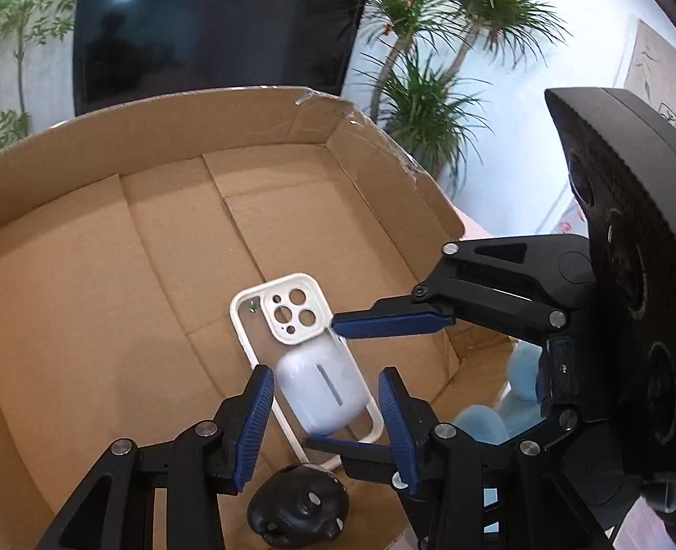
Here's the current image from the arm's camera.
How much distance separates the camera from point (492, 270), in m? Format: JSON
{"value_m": 0.102}
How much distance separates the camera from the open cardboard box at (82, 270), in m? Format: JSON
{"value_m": 0.150}
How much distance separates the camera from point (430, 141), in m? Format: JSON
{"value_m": 1.335}
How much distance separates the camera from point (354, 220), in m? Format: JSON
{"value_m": 0.294}
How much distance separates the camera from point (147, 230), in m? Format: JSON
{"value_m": 0.188}
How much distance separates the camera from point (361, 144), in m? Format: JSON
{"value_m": 0.302}
